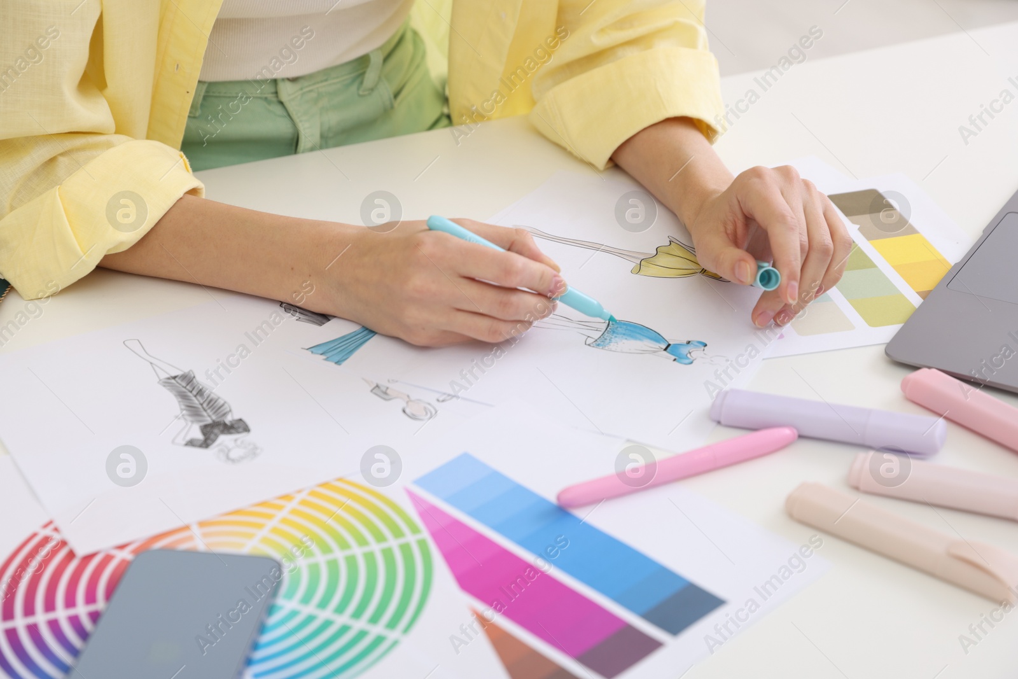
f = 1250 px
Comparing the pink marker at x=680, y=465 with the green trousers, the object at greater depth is the green trousers.
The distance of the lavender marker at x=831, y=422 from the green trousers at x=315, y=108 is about 39.4 centimetres.
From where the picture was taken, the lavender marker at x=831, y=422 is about 56.0 centimetres away.
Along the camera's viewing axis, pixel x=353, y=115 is 81.2 centimetres out.
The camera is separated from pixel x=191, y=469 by 55.6 centimetres.
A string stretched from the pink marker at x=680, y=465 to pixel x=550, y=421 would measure 6.6 centimetres.
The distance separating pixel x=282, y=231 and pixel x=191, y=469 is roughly 15.2 centimetres.
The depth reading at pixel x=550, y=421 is 57.8 centimetres.
